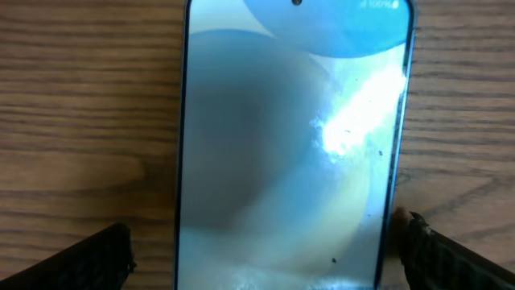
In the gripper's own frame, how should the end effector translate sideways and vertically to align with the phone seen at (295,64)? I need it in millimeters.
right by 13 millimeters; up by 58 millimeters
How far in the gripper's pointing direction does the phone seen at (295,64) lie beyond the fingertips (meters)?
0.019 meters
